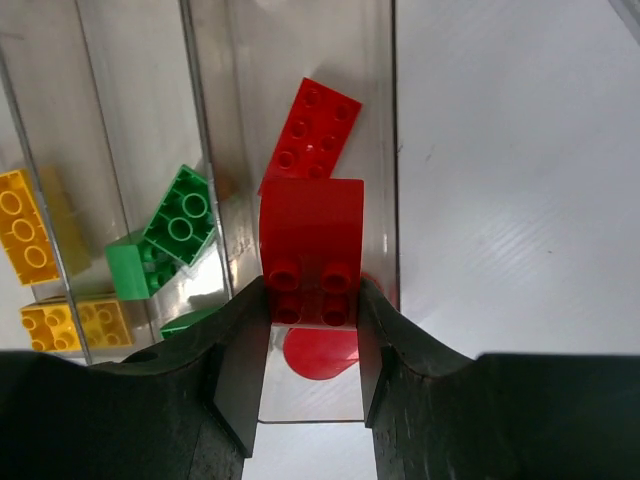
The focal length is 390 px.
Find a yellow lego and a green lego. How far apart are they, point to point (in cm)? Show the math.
Yellow lego: pixel (47, 322), depth ≈ 23.7 cm
Green lego: pixel (181, 227), depth ≈ 21.6 cm
Difference in the image plane ≈ 10.7 cm
Depth difference = 23.7 − 21.6 = 2.1 cm
Total distance = √(difference in the image plane² + depth difference²) = √(10.7² + 2.1²) = 10.9 cm
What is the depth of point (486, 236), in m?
0.23
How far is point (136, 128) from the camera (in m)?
0.22
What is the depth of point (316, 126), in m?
0.20
